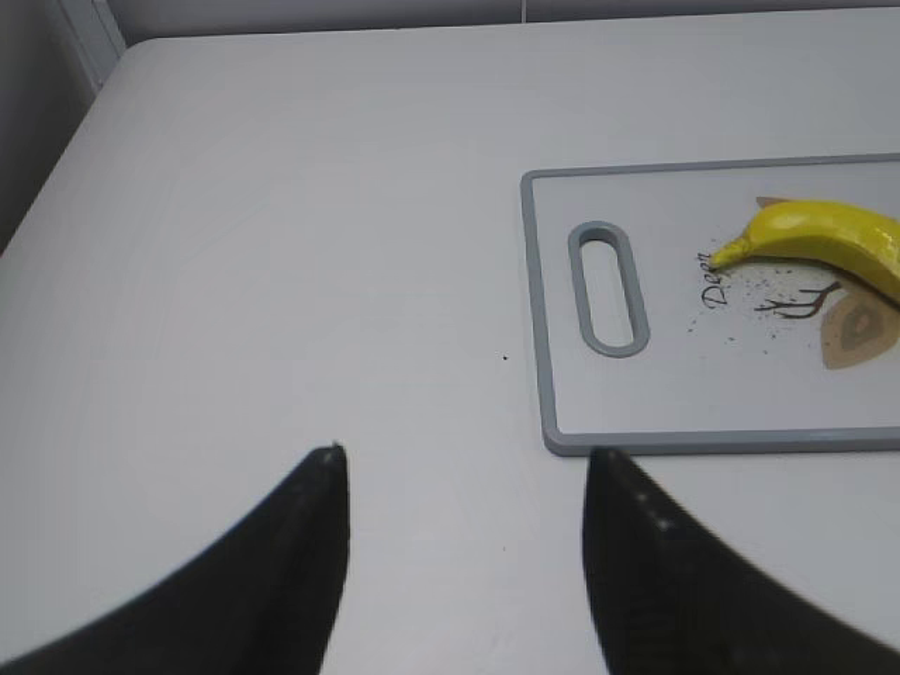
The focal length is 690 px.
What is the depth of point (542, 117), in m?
0.556
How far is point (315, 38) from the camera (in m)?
0.650
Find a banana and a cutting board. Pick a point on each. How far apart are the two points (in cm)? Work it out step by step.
Banana: pixel (841, 235), depth ≈ 41.1 cm
Cutting board: pixel (667, 355), depth ≈ 39.8 cm
Gap in the image plane ≈ 12.7 cm
Depth gap = 41.1 − 39.8 = 1.3 cm
Straight-line distance = √(gap in the image plane² + depth gap²) = √(12.7² + 1.3²) = 12.8 cm
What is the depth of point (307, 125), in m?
0.565
